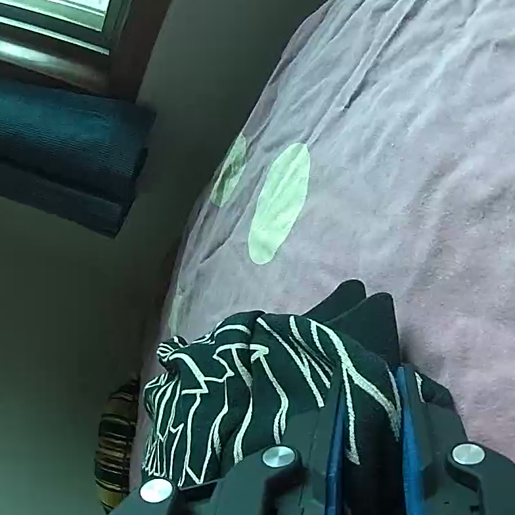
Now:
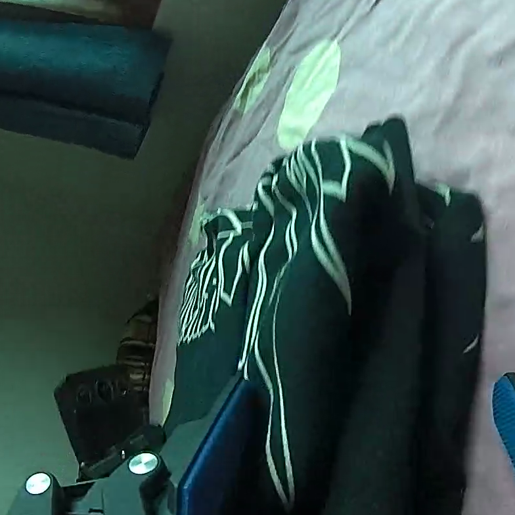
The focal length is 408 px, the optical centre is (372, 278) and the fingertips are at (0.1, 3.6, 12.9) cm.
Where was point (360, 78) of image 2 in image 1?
[329, 199]
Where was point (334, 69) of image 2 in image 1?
[303, 181]
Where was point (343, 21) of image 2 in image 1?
[315, 121]
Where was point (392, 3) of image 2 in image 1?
[365, 107]
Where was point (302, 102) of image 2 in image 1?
[272, 213]
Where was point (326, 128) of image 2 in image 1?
[293, 253]
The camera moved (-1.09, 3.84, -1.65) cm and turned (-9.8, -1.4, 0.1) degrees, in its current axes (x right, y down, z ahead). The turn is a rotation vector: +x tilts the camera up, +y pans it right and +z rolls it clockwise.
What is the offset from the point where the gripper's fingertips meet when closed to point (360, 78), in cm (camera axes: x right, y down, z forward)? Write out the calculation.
Match in image 1: (329, 199)
Lens distortion: too large to triangulate
Estimated depth ≈ 21.3 cm
Right of the camera ≈ -0.7 cm
Down from the camera ≈ -11.4 cm
From the fingertips = (right, down, depth) - fingertips = (-0.7, -11.4, 21.3) - (0.1, 3.6, 12.9) = (-0.8, -15.0, 8.4) cm
Between the fingers? no
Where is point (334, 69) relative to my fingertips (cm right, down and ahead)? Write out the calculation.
Match in image 1: (303, 181)
Lens distortion: too large to triangulate
Estimated depth ≈ 24.5 cm
Right of the camera ≈ -2.6 cm
Down from the camera ≈ -13.8 cm
From the fingertips = (right, down, depth) - fingertips = (-2.6, -13.8, 24.5) - (0.1, 3.6, 12.9) = (-2.7, -17.4, 11.6) cm
Between the fingers? no
